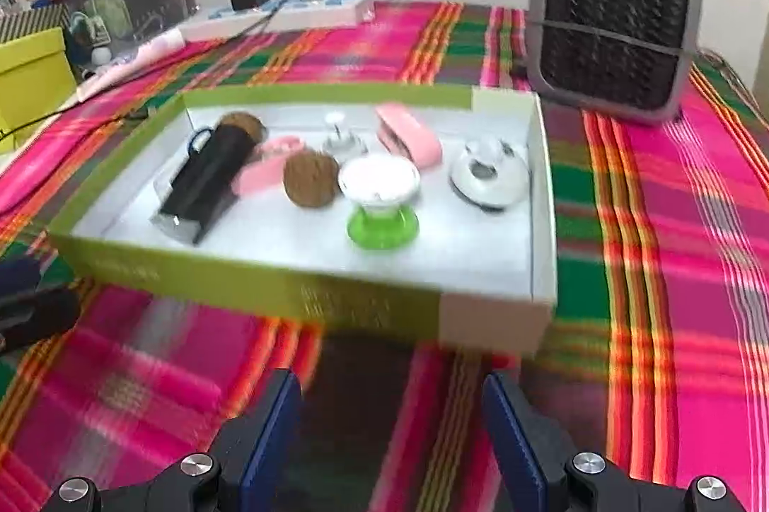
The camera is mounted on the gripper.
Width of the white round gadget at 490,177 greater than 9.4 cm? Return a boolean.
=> false
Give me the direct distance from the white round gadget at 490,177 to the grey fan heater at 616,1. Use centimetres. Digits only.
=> 14.9
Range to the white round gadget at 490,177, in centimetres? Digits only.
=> 21.2
